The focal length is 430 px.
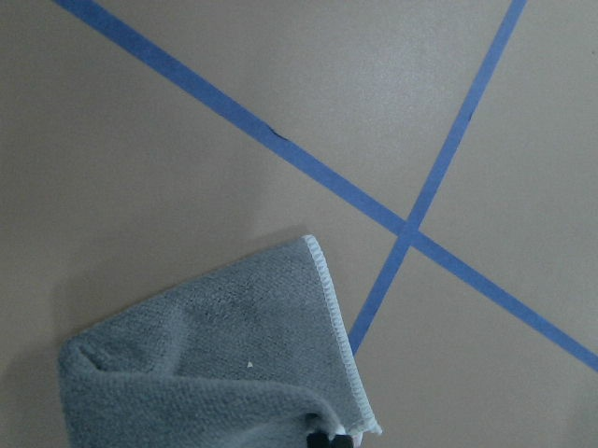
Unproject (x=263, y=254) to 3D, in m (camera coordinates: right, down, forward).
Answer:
(-0.018, 0.014, 0.219)

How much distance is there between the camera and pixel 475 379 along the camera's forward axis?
27.9cm

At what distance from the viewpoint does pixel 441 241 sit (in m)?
0.265

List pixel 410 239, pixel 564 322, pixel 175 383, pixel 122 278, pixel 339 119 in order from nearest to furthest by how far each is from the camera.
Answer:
pixel 175 383 → pixel 122 278 → pixel 339 119 → pixel 410 239 → pixel 564 322

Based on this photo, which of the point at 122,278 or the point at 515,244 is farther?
the point at 515,244

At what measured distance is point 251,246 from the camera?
221mm

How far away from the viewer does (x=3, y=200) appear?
0.182 metres

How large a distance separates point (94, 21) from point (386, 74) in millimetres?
150

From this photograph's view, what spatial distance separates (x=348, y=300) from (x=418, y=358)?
0.062 m

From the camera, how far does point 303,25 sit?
0.226 meters

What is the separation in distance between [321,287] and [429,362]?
94 mm

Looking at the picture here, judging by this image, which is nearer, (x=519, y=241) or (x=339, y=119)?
(x=339, y=119)

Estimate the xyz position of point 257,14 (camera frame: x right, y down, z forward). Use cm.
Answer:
(-2.1, -10.6, 21.7)

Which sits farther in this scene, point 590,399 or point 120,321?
point 590,399

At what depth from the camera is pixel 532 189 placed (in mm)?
290

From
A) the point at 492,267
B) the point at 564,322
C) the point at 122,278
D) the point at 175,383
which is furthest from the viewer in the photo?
the point at 564,322

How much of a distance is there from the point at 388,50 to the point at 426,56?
0.086 ft

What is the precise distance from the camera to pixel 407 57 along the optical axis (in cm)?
25.0

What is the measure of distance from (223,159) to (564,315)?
263 millimetres

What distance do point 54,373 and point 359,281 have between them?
0.156 metres

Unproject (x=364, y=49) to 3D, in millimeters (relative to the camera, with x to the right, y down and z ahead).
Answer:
(36, -98, 240)

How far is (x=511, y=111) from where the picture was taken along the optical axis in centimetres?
28.0

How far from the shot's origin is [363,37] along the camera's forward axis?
23.9 cm
